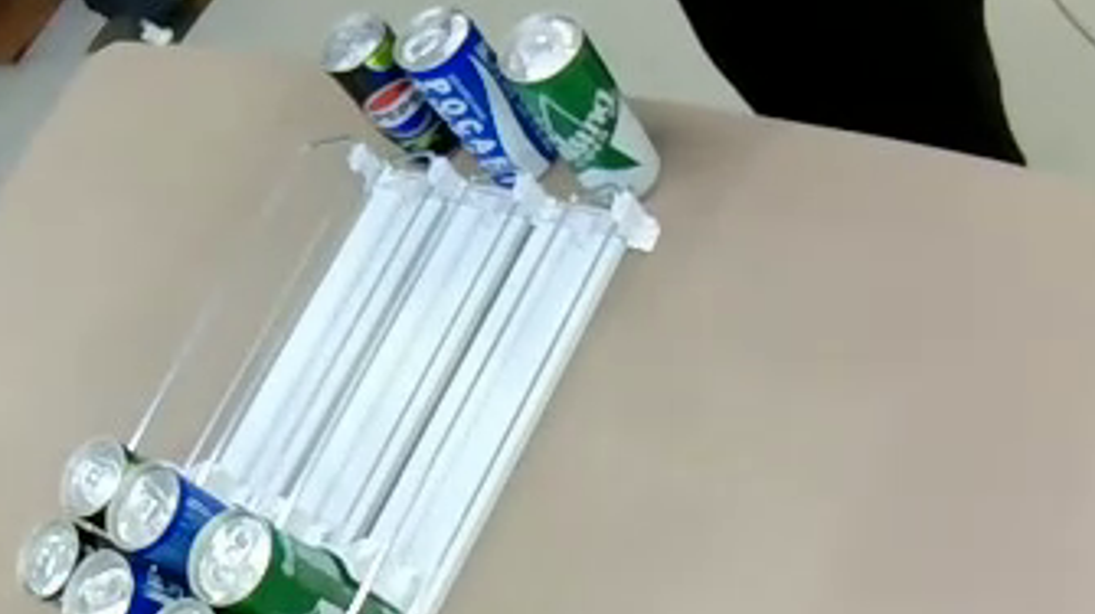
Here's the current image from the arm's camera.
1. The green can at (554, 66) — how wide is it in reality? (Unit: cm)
About 5.0 centimeters
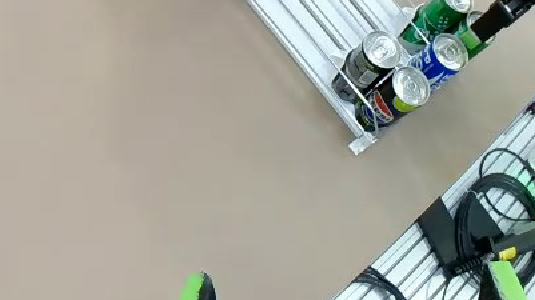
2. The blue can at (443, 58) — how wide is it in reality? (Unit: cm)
About 6.0 centimeters
